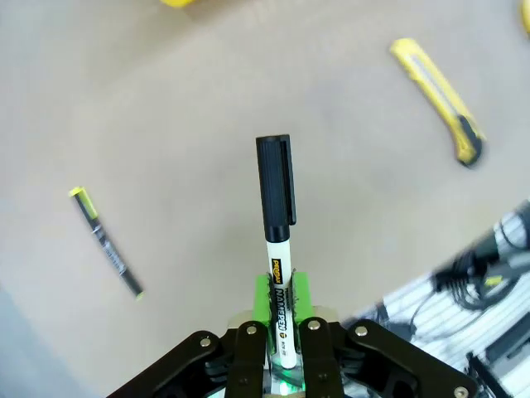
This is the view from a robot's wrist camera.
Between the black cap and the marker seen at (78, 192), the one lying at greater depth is the marker.
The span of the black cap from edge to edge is 14 millimetres.
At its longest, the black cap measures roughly 47 millimetres.
